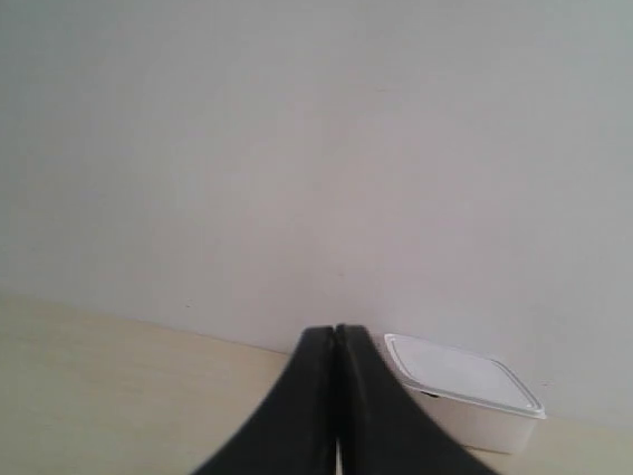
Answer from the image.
For this image, determine the depth of the spot at 613,218. Answer in a sentence. The picture puts the spot at 613,218 at a depth of 71.5 centimetres.
am i right that the spot at 486,94 is further from camera than the spot at 365,342
Return a boolean. true
how far is the spot at 613,218 from the spot at 563,243 in real life
Answer in a sentence. The distance separating the spot at 563,243 and the spot at 613,218 is roughly 7.2 centimetres.
Find the distance between the spot at 442,82 and the camera. Answer in a sentence. In this image, the depth of the spot at 442,82 is roughly 64.7 centimetres.
what depth is the spot at 142,382 at
Answer in a sentence. The estimated depth of the spot at 142,382 from the camera is 57.5 centimetres.
The spot at 134,343 is how far from the camera? Answer in a sentence. The picture puts the spot at 134,343 at a depth of 64.6 centimetres.
